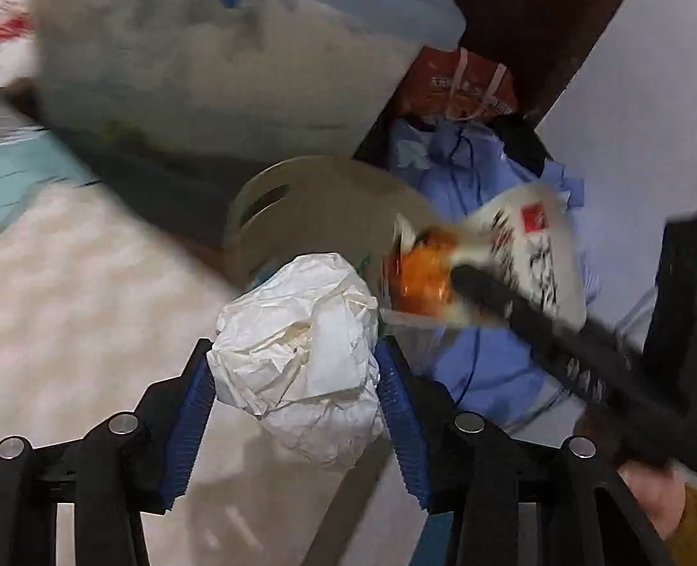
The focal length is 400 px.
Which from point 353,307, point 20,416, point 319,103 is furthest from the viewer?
point 319,103

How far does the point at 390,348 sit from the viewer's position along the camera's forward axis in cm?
11.2

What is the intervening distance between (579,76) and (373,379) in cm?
115.1

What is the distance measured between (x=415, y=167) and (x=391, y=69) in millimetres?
407

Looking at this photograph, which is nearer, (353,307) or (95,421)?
(353,307)

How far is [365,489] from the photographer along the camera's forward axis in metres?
0.20

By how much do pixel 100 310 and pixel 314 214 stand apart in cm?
22.5

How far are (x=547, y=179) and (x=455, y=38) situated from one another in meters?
0.66

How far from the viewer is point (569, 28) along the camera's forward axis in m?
0.80

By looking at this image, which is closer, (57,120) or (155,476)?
(155,476)

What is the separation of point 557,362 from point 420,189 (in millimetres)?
513

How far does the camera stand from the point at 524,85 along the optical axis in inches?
37.74

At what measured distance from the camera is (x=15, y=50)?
35.7 centimetres

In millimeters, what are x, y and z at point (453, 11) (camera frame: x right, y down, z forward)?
(85, -197, 235)

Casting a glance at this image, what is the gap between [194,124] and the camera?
0.33m

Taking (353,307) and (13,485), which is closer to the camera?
(13,485)

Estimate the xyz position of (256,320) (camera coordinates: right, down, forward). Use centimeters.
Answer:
(-2.5, 1.1, 10.6)

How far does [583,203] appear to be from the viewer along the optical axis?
77.7 centimetres

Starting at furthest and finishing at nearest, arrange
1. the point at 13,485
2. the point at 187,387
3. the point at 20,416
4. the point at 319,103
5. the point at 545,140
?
the point at 545,140 → the point at 319,103 → the point at 20,416 → the point at 187,387 → the point at 13,485

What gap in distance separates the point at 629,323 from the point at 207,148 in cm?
71.0

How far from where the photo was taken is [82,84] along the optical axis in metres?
0.29

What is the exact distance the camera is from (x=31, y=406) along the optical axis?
146 mm

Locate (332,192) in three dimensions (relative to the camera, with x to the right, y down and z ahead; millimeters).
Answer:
(-15, -86, 369)
